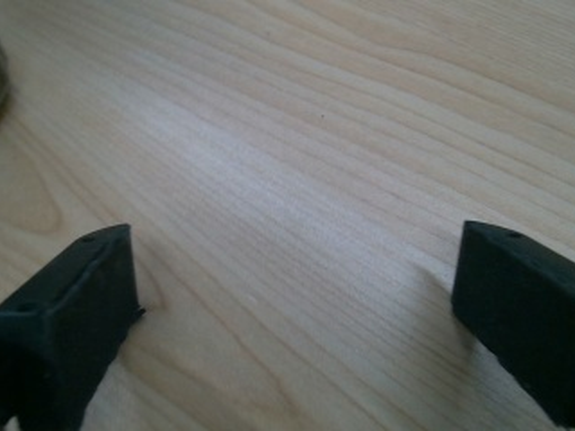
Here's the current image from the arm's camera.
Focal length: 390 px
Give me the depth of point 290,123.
Roughly 13.0 centimeters
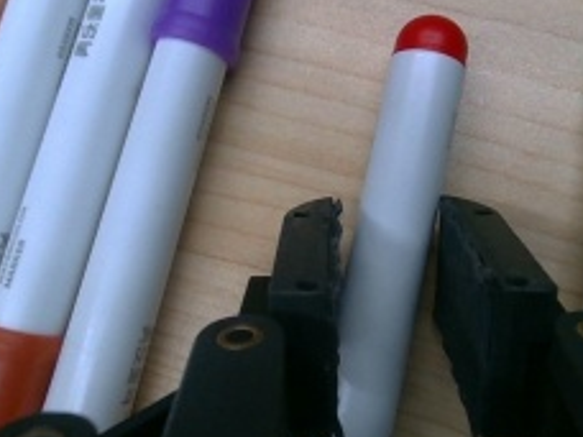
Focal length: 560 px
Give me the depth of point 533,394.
Roughly 6.9 centimeters
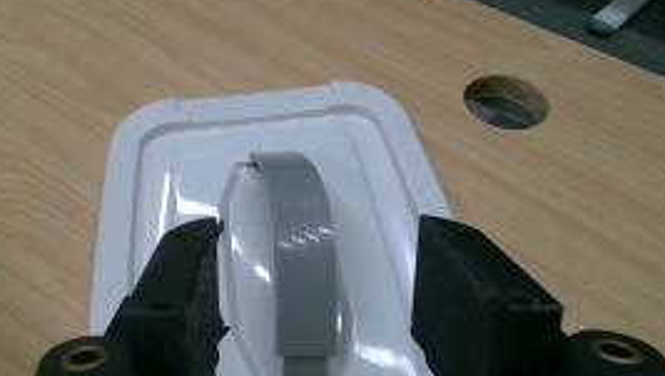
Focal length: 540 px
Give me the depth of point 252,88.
Roughly 33.8 centimeters
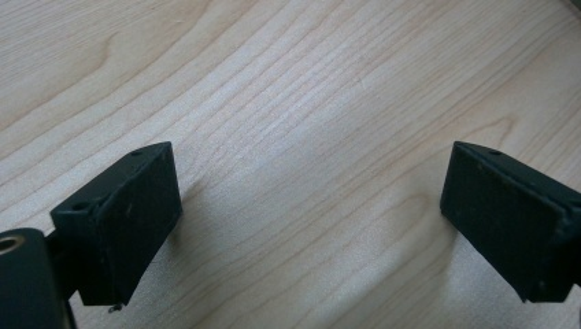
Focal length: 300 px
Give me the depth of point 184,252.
Roughly 9.3 centimeters
